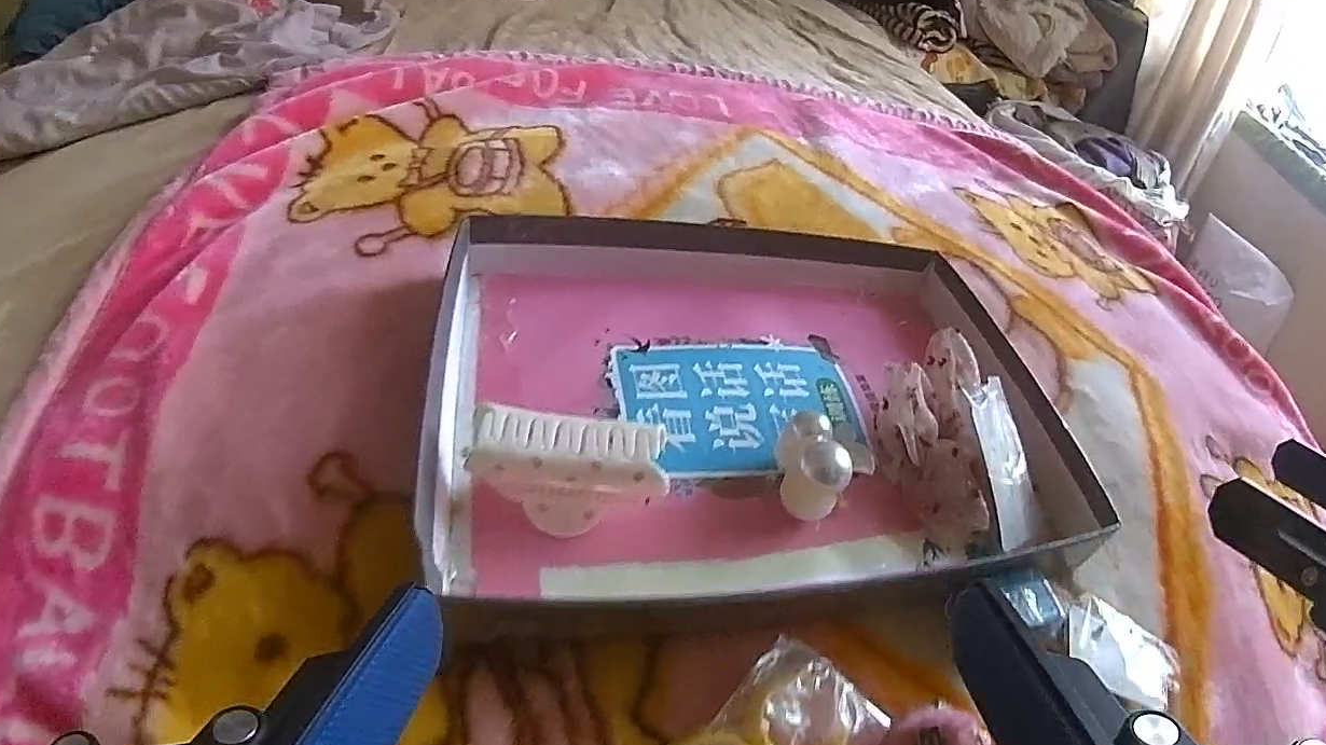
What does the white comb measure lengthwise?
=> Roughly 7.3 centimetres.
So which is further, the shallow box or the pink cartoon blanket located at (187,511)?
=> It's the shallow box.
